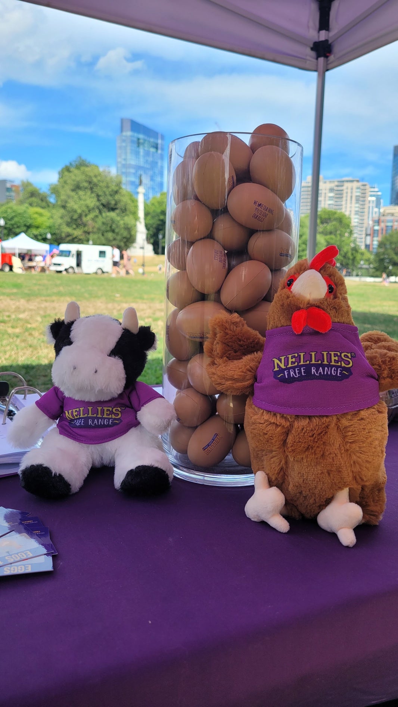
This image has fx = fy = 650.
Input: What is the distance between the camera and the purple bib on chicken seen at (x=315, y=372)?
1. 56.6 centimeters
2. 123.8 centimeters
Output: 1
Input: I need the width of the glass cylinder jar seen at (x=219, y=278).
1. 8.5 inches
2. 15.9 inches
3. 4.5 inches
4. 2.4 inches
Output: 3
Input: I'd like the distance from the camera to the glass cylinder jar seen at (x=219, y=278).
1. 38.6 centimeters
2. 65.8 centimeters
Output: 2
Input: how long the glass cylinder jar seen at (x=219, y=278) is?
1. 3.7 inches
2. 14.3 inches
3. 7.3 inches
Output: 2
